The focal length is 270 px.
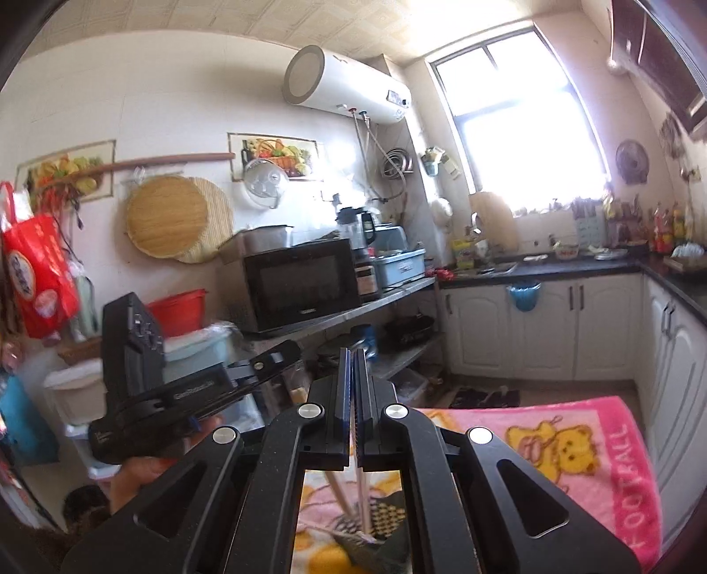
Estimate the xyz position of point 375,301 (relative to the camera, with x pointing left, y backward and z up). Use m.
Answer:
(-0.109, -1.192, -0.047)

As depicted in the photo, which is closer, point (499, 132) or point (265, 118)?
point (265, 118)

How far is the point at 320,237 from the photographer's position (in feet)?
4.890

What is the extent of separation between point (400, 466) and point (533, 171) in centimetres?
214.8

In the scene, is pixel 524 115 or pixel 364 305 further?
pixel 524 115

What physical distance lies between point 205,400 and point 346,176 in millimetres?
1724

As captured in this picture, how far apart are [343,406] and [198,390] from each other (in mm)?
104

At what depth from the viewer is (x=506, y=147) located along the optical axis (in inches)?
63.18

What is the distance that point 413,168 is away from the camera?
178.5 cm

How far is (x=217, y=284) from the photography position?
106.9 centimetres

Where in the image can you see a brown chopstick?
(338, 495)

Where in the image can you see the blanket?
(575,442)

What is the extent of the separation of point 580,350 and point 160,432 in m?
1.628

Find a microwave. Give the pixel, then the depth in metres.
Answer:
(301, 283), 0.905 metres

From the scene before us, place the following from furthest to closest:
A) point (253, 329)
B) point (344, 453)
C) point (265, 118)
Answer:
point (265, 118), point (253, 329), point (344, 453)

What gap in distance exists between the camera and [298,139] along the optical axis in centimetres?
141.7

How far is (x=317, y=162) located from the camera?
1506 millimetres

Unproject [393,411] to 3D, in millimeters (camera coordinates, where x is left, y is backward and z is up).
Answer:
(-13, -78, -38)

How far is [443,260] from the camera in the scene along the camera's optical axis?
73.67 inches

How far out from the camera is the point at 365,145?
1.595 m
